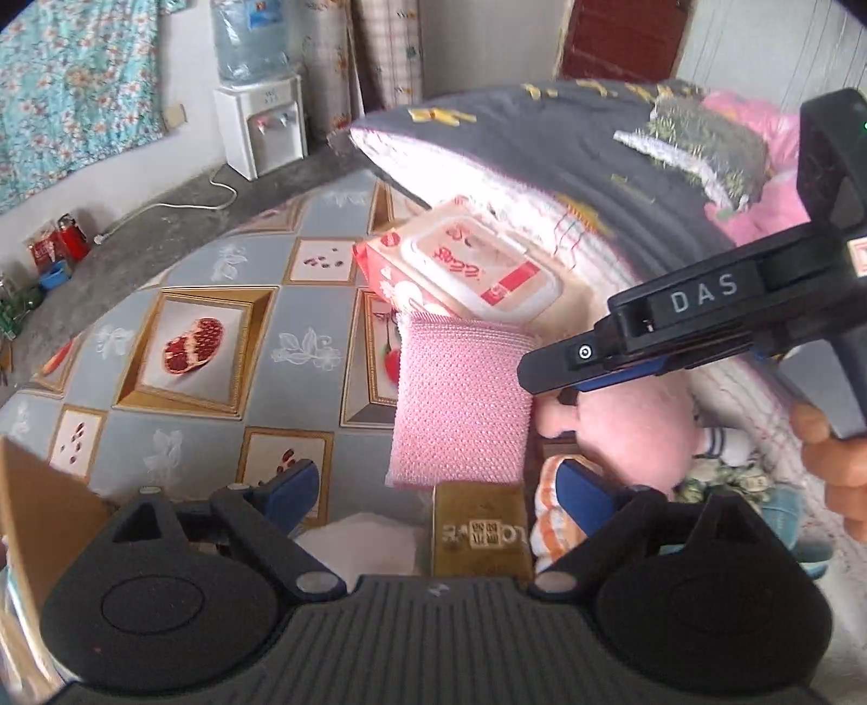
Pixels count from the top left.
required jaw opening for the pink knitted cloth near (461, 420) = 0.08 m
the pink knitted cloth near (461, 420) depth estimate = 0.24 m
the pale pink plush toy near (636, 427) depth (from camera) = 0.22 m
